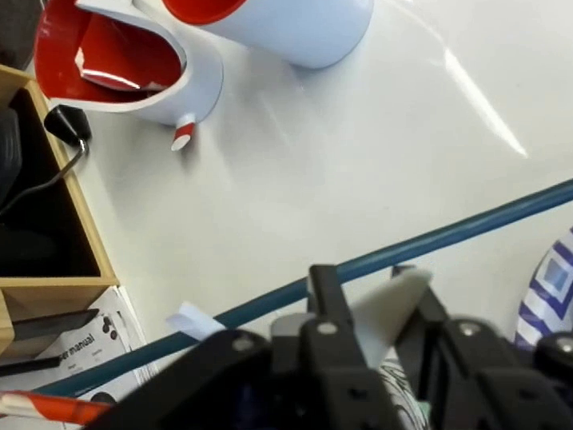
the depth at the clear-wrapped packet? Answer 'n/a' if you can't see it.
n/a
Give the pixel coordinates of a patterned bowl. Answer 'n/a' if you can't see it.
562,274
